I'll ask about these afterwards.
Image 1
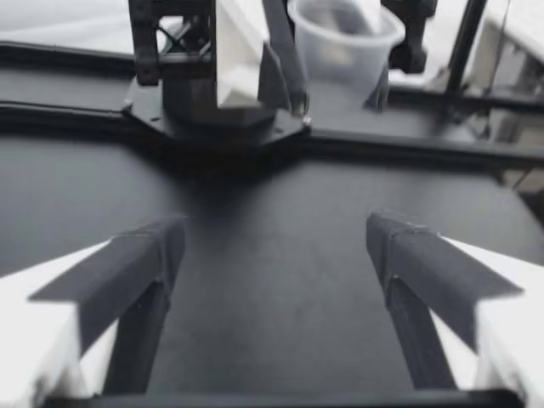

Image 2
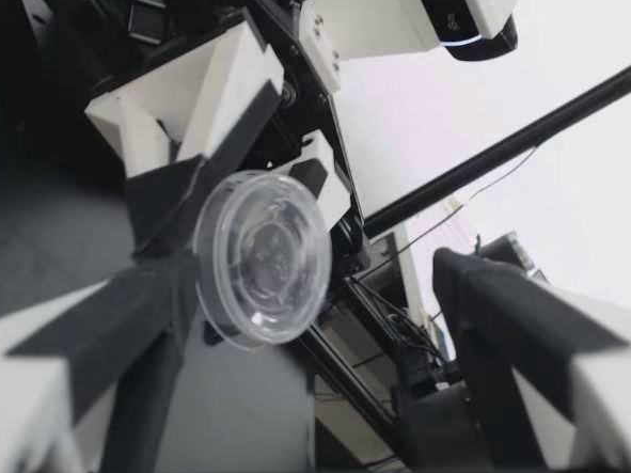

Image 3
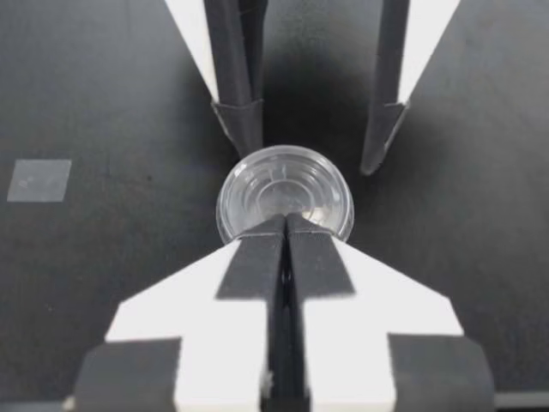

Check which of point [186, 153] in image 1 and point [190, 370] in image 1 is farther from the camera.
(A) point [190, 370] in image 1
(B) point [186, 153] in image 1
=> (B)
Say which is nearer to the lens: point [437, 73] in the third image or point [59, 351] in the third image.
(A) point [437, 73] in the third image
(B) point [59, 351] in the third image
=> (B)
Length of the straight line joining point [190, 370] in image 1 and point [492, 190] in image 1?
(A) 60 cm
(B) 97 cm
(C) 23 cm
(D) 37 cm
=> (D)
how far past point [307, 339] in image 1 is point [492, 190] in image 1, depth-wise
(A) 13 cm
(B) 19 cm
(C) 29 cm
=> (B)
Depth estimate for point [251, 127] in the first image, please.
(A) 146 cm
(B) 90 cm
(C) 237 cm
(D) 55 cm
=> (D)
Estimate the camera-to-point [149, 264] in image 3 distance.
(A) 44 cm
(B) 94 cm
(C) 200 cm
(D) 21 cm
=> (D)
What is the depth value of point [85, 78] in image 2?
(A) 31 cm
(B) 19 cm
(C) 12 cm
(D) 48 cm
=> (D)
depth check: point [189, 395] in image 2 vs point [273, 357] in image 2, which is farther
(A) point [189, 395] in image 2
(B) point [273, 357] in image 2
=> (B)
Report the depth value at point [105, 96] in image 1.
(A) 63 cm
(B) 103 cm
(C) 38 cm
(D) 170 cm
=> (A)
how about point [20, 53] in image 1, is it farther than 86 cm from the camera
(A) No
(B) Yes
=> (A)
